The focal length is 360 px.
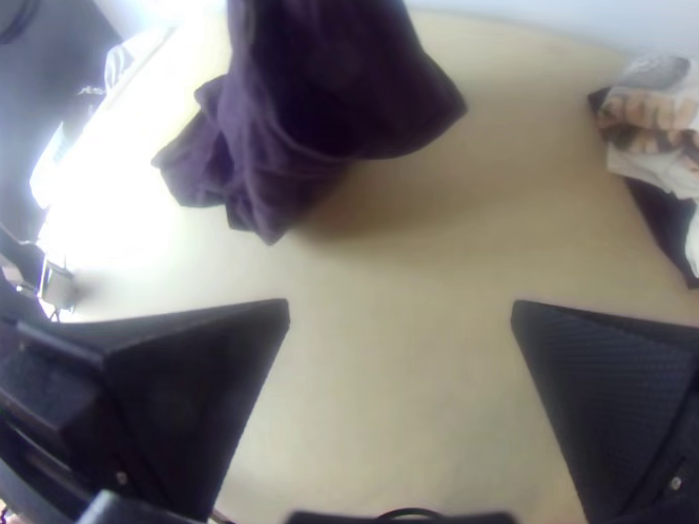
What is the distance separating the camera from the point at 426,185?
375mm

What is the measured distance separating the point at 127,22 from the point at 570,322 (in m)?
1.800

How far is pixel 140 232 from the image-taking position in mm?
488

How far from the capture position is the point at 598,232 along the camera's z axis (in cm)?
30.1

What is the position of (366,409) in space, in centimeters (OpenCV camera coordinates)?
(1.2, 13.9, 32.2)

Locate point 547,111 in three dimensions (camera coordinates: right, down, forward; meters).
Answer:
(0.234, -0.178, 0.358)

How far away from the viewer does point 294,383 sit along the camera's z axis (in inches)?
13.72

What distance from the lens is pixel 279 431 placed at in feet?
1.107

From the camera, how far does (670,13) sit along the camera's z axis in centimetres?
29.3

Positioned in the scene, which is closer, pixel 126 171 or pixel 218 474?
pixel 218 474

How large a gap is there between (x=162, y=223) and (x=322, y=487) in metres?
0.401

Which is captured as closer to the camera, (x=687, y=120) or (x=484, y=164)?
(x=687, y=120)

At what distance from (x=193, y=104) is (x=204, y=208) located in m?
0.235

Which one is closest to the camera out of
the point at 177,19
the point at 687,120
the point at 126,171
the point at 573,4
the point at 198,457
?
the point at 198,457

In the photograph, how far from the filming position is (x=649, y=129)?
23.4 centimetres

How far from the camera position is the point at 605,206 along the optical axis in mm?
305

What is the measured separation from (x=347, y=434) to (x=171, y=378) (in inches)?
11.57

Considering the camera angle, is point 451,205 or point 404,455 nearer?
point 404,455

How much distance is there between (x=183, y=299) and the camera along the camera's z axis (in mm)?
422

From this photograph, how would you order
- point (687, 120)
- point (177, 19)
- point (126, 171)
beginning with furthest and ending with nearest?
1. point (177, 19)
2. point (126, 171)
3. point (687, 120)

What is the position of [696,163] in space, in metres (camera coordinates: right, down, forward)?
(0.313, -0.080, 0.205)

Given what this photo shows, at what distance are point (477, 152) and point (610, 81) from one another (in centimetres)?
23.4

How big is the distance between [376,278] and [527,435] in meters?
0.210
